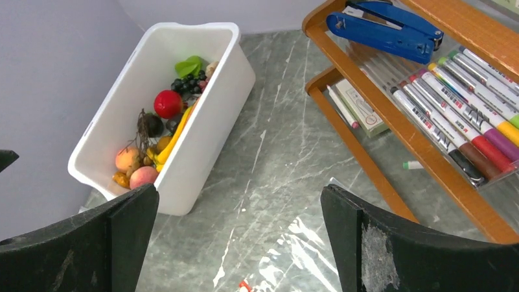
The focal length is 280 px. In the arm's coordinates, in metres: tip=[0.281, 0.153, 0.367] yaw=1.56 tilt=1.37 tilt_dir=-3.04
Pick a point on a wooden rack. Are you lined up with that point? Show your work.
Wooden rack: at (472, 28)
Spot straight below the gripper: (351, 260)
Gap right in the image ~ 0.147 m
Gap up in the image ~ 0.117 m
Image right, in the arm's axes = (cos(yaw), sin(yaw)) = (cos(1.56), sin(1.56)) = (0.011, 1.000)
Image up, in the arm's axes = (-sin(yaw), cos(yaw)) = (-1.000, 0.011)
Move = gap right * image right + gap up * image up = 0.147 * (0.011, 1.000) + 0.117 * (-1.000, 0.011) = (-0.115, 0.148) m
New position = tip + move = (0.281, 0.153) + (-0.115, 0.148) = (0.166, 0.301) m
Distance to move = sqrt((-0.115)**2 + 0.148**2) = 0.187 m
Lined up (within 0.02 m)? 0.187 >= 0.02, so no
